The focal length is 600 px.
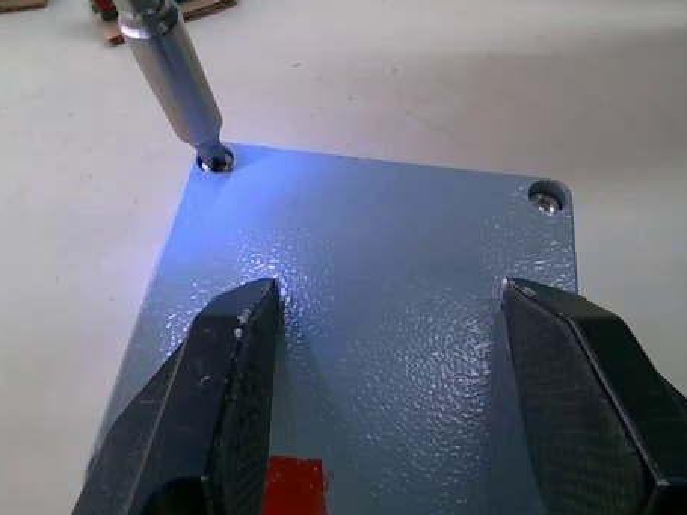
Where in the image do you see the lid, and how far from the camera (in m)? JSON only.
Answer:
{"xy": [372, 343], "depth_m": 0.097}

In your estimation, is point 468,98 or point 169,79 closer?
point 169,79

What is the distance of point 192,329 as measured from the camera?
7.4 cm

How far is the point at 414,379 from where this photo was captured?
0.310ft

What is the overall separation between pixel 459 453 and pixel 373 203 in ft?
0.16

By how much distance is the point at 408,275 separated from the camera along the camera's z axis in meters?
0.11

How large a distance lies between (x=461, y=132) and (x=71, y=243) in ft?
0.43

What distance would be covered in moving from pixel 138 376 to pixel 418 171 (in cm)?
6.6

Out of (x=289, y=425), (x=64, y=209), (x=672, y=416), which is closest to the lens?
(x=672, y=416)

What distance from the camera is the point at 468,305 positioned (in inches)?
4.02

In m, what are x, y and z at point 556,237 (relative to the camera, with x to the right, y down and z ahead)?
(0.038, -0.004, 0.107)

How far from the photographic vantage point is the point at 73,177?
0.19 meters

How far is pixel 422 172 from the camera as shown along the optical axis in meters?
0.12

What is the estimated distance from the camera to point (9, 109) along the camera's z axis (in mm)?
203

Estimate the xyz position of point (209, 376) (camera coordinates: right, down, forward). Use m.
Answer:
(-0.015, 0.013, 0.067)

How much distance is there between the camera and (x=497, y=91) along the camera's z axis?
213mm

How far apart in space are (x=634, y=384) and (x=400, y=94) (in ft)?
0.54

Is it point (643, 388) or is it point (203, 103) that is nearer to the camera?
point (643, 388)
